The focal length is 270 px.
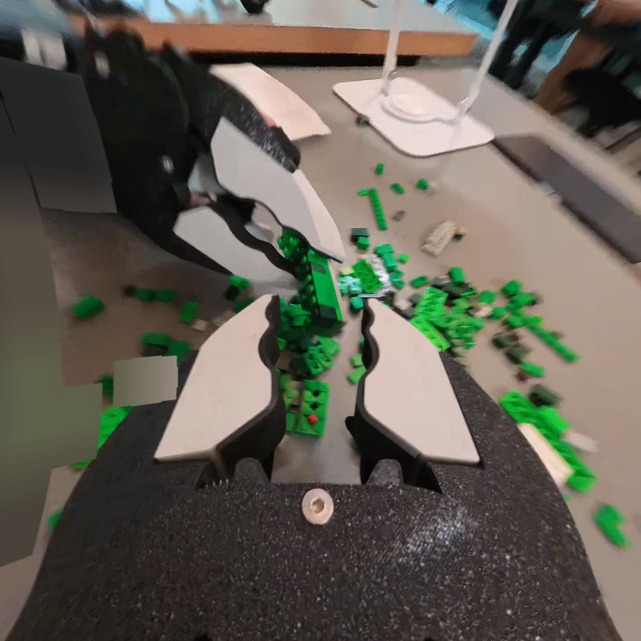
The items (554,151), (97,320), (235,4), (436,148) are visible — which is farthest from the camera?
(235,4)

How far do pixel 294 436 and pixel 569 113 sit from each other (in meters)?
3.235

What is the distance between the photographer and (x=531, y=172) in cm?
36.1

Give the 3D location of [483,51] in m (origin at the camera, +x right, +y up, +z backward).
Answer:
(1.516, 2.494, -2.494)

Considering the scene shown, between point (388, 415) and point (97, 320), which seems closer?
point (388, 415)

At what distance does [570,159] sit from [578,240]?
191mm

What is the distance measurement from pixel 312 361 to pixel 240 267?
77mm

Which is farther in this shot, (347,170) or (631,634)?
(347,170)

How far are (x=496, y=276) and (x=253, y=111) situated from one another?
24.2 cm

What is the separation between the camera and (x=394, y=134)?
0.370 metres

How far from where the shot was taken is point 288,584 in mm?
41

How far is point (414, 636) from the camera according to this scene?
0.120ft

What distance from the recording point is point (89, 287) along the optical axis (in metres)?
0.202

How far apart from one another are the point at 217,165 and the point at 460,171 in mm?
331

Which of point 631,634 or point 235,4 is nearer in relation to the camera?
point 631,634

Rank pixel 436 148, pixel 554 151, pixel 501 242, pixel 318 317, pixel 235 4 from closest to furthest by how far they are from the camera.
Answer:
pixel 318 317 → pixel 501 242 → pixel 436 148 → pixel 554 151 → pixel 235 4

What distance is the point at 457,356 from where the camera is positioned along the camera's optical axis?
0.196 meters

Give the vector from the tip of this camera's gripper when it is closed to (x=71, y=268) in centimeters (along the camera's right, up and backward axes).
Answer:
(-19.3, 3.0, -6.6)

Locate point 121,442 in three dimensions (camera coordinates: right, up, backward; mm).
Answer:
(-47, -29, -64)

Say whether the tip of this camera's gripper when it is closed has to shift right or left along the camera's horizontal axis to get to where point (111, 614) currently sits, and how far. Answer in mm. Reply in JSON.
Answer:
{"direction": "left", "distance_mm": 30}

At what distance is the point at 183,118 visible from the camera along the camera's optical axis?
12.5 centimetres

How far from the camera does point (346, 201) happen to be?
0.289 metres

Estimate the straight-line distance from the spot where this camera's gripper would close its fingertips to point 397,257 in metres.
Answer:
0.142

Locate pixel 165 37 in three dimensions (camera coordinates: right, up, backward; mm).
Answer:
(-226, 413, -393)

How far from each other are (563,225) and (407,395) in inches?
14.34

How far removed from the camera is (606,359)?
219 millimetres

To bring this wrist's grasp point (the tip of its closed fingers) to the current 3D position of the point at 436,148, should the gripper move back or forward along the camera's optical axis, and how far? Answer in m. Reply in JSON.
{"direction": "forward", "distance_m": 0.218}
